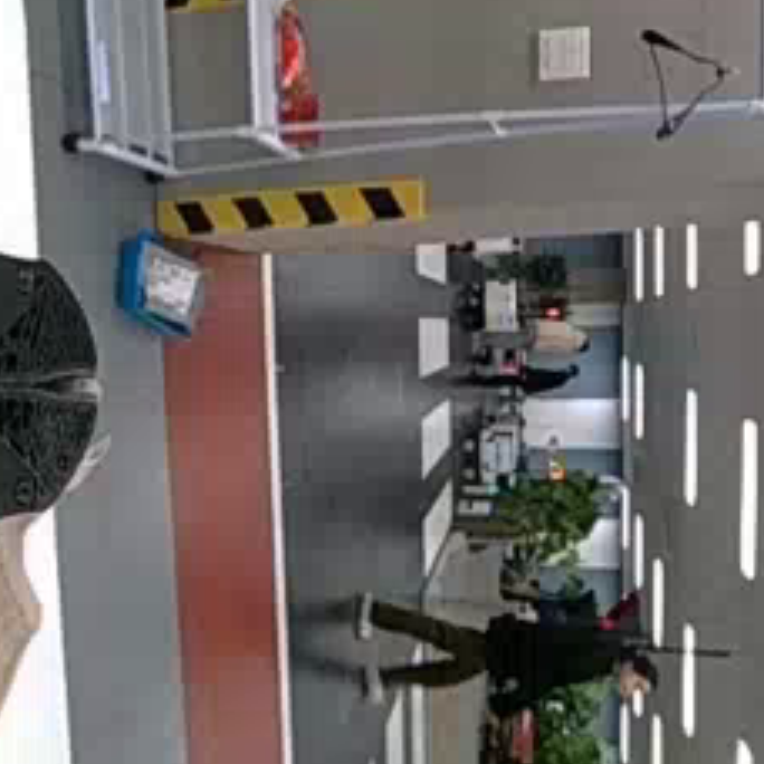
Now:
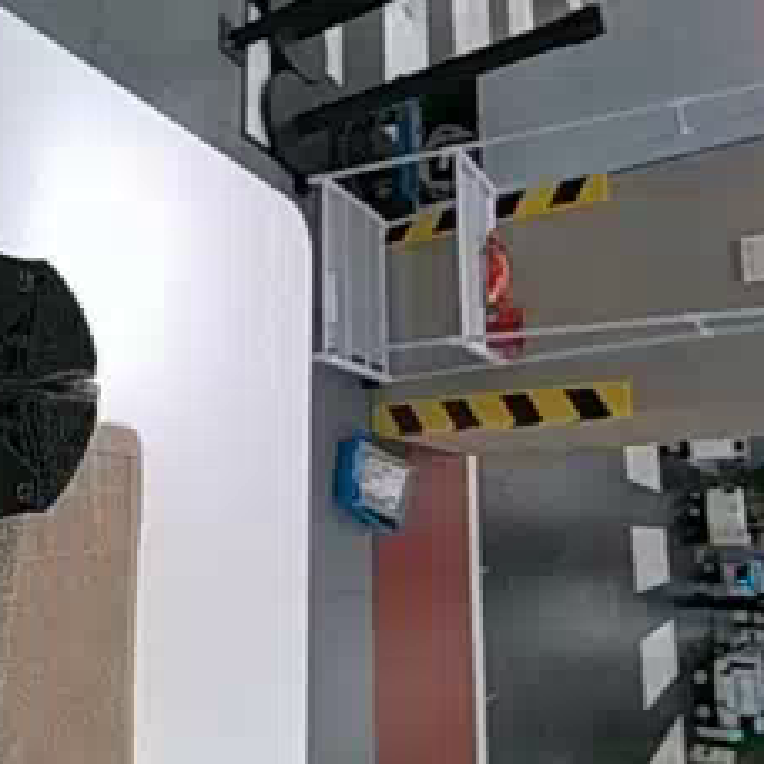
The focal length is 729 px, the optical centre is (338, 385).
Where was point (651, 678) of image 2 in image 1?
[429, 449]
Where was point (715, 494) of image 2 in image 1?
[492, 285]
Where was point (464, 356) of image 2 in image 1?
[255, 149]
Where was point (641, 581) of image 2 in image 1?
[424, 367]
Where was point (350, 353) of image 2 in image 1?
[127, 142]
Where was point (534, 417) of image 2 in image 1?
[329, 216]
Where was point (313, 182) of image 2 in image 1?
out of view
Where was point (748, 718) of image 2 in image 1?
[504, 475]
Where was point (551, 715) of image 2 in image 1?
[341, 492]
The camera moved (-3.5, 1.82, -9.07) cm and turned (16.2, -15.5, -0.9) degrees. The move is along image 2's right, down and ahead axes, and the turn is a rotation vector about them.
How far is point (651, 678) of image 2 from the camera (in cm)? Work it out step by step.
In image 1: (429, 449)
Lens distortion: small
Corrected for the turn = (429, 449) rotated by (-16.2, 15.5, 0.9) degrees = (655, 687)
Disparity in y = 687 − 678 = 9 px, too small to triangulate
Depth by eye ≈ 612.0 cm
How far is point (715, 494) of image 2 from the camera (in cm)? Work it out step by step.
In image 1: (492, 285)
Lens distortion: small
Corrected for the turn = (492, 285) rotated by (-16.2, 15.5, 0.9) degrees = (718, 499)
Disparity in y = 499 − 494 = 5 px, too small to triangulate
Depth by eye ≈ 969.7 cm
